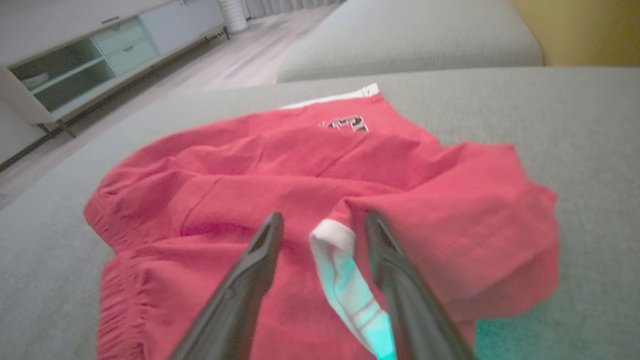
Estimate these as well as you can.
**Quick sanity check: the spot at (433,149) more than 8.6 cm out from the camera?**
Yes

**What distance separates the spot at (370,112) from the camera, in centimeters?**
Roughly 22.9 cm

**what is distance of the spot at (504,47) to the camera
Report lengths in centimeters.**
Roughly 42.6 cm

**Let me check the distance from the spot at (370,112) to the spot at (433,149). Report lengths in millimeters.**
Roughly 100 mm

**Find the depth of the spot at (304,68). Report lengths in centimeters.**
Roughly 55.2 cm

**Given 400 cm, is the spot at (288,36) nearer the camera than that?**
Yes

